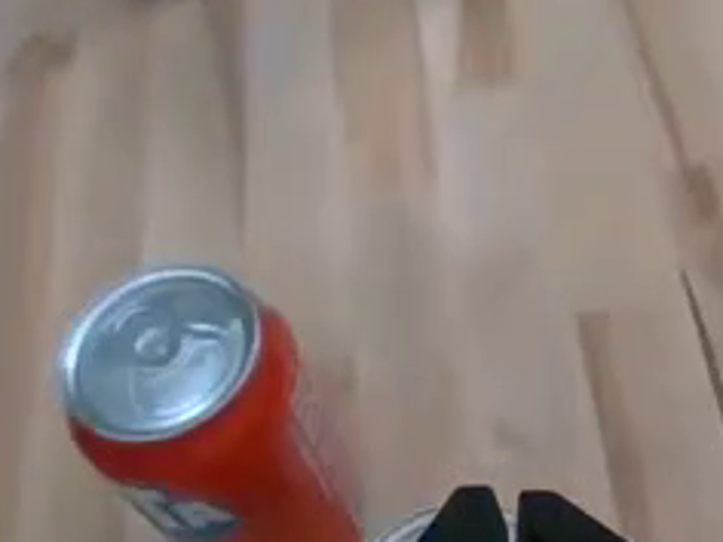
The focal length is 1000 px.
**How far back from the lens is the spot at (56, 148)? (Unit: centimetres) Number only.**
49.7

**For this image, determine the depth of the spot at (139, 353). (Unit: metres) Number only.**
0.264

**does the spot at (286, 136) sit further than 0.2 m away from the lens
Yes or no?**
yes

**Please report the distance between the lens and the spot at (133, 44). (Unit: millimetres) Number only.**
532

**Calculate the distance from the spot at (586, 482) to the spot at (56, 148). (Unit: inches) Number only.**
11.9

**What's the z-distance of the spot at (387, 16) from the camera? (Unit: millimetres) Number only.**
505

